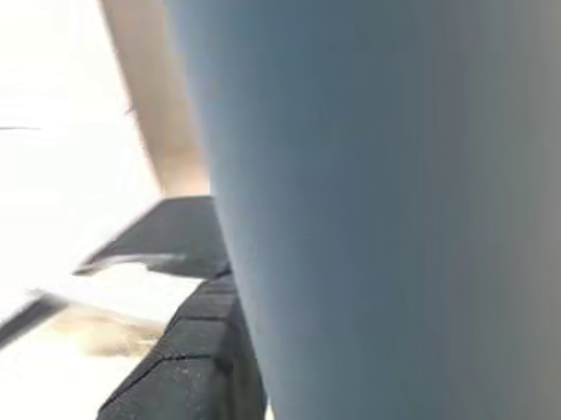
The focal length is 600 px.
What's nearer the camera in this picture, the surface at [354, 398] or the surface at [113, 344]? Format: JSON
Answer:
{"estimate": "surface at [354, 398]"}
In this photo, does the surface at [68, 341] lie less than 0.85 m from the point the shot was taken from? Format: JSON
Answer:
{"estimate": true}
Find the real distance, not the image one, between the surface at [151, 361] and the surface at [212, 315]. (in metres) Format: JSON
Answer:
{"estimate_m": 0.010}
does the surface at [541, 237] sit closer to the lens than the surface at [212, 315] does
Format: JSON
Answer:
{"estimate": true}
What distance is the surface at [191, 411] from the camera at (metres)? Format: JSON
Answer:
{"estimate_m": 0.065}
